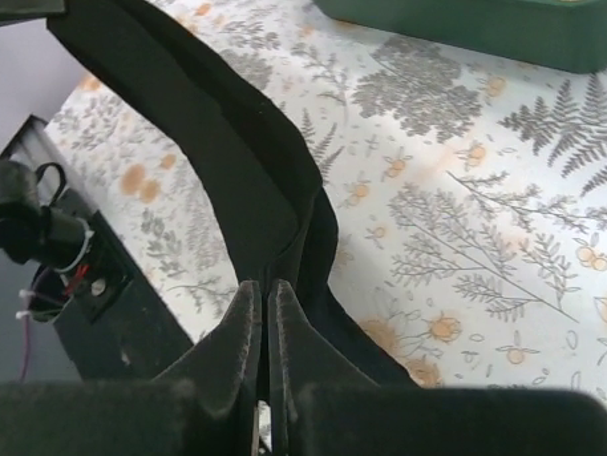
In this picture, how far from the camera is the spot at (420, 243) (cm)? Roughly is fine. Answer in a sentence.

The spot at (420, 243) appears at a camera distance of 39 cm.

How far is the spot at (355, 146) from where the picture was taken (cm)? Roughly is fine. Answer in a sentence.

From the look of it, the spot at (355, 146) is 45 cm from the camera.

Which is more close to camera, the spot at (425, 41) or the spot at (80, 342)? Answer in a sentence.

The nearer to the camera, of the spot at (425, 41) and the spot at (80, 342), is the spot at (425, 41).

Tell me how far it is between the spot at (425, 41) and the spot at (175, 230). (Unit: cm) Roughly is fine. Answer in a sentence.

The spot at (425, 41) and the spot at (175, 230) sit about 30 cm from each other.

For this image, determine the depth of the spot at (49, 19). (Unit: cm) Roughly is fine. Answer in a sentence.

In this image, the depth of the spot at (49, 19) is roughly 32 cm.

